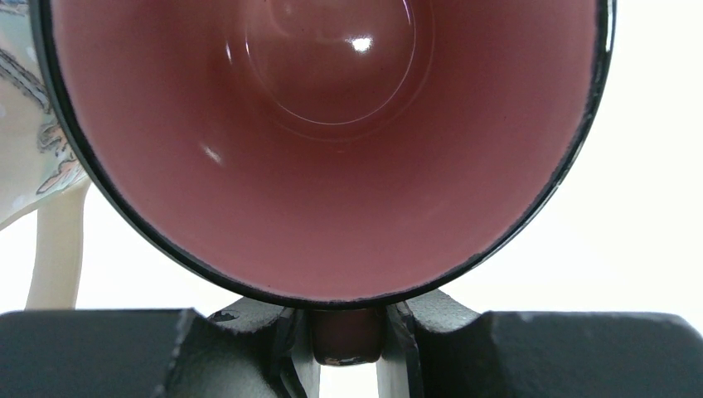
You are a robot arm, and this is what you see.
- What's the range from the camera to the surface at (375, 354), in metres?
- Maybe 0.096 metres.
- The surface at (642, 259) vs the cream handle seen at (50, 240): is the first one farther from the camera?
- Yes.
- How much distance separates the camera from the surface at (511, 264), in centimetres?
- The surface at (511, 264) sits about 22.8 centimetres away.
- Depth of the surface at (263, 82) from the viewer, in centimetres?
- The depth is 13.1 centimetres.
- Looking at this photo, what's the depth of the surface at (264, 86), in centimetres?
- Depth: 13.1 centimetres.
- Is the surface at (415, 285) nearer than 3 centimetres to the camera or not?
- No.
